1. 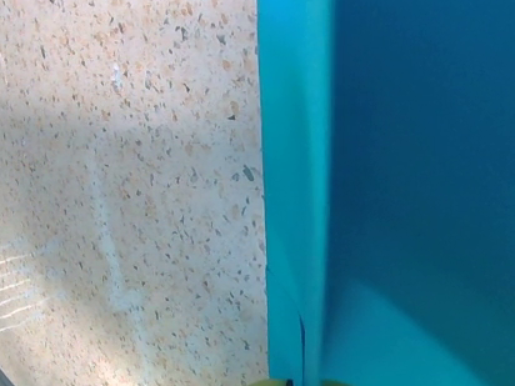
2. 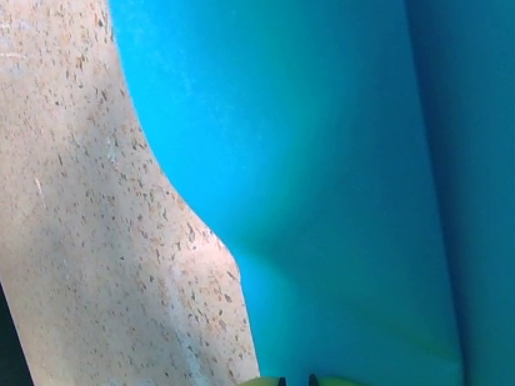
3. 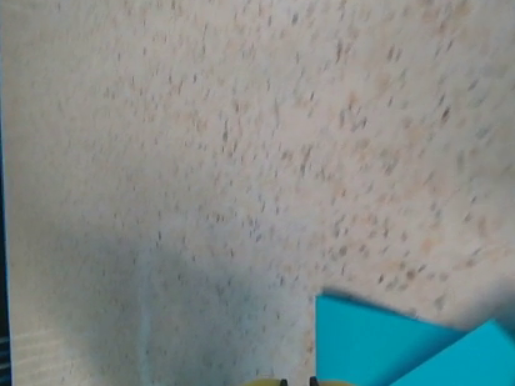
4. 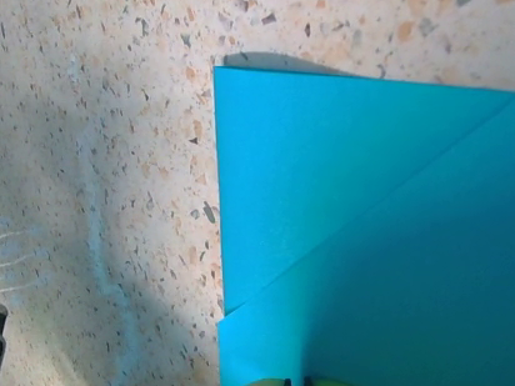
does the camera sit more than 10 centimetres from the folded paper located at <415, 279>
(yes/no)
No
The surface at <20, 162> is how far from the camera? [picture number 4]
21.3 centimetres
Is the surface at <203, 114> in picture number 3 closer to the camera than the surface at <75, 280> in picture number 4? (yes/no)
No
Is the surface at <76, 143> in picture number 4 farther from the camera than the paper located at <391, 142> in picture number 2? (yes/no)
Yes
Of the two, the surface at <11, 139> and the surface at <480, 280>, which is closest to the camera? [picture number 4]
The surface at <480, 280>
